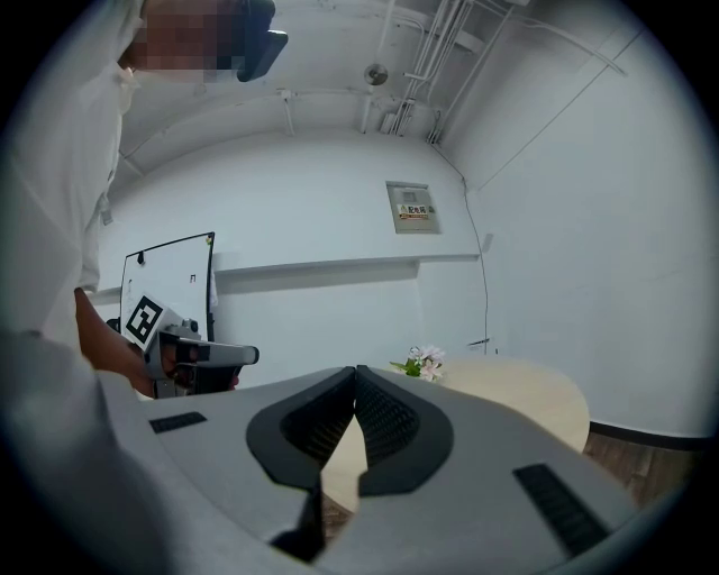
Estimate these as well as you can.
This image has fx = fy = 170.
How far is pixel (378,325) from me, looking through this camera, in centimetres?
It's 132.6 centimetres away.
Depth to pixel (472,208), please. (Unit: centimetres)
It's about 145.6 centimetres away.
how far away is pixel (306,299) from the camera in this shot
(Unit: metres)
Close to 1.284 metres.
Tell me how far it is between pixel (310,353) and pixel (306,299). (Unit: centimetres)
~41.4 centimetres
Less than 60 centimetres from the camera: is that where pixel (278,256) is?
Nope
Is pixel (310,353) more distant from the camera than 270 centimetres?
Nope
